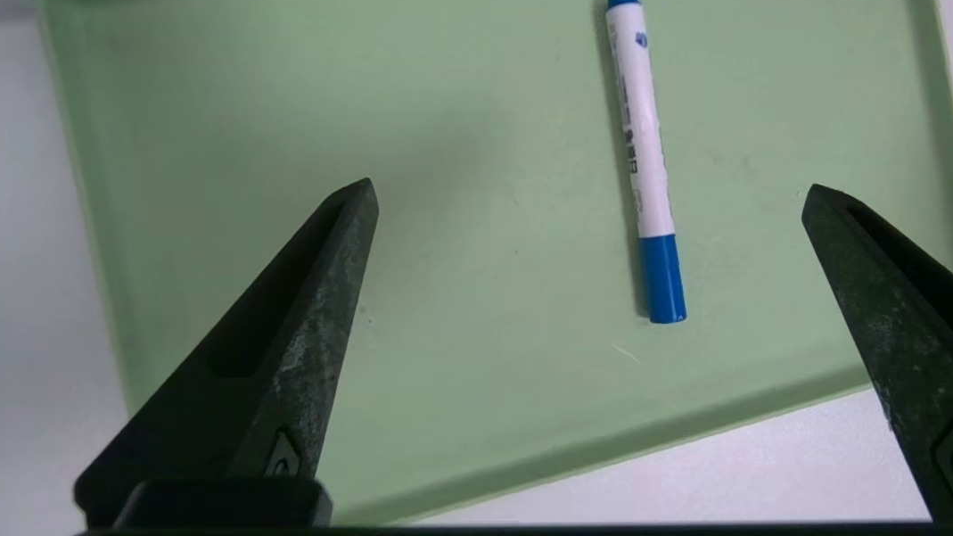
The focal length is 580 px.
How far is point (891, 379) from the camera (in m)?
0.092
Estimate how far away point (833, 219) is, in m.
0.110
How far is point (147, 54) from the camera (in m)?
0.225
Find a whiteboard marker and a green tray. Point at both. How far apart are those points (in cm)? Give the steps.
Whiteboard marker: pixel (624, 8), depth: about 24.4 cm
Green tray: pixel (311, 42), depth: about 23.6 cm
Offset across the image: about 13.1 cm
Depth offset = 24.4 - 23.6 = 0.8 cm
Total distance = sqrt(offset across the image^2 + depth offset^2) = sqrt(13.1^2 + 0.8^2) = 13.1 cm
